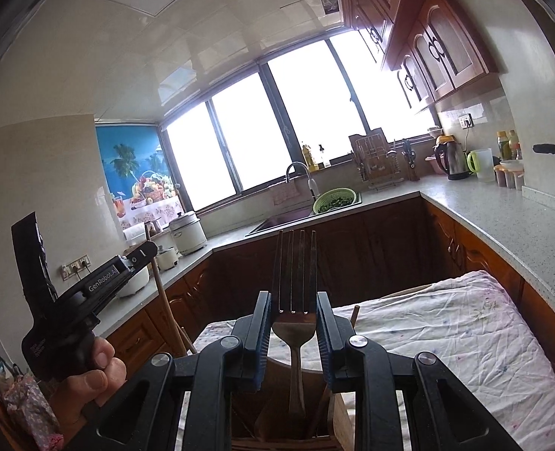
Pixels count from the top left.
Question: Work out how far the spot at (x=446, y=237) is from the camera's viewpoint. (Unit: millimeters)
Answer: Maybe 822 millimeters.

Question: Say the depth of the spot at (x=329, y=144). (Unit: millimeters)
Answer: It's about 1916 millimeters away.

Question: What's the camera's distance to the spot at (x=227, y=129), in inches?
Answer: The camera is 86.4 inches from the spot at (x=227, y=129).

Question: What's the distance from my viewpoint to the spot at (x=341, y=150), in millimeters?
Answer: Close to 1897 millimeters.

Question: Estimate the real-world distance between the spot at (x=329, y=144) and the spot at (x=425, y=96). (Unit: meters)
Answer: ~0.978 meters

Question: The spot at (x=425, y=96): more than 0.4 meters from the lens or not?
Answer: Yes.

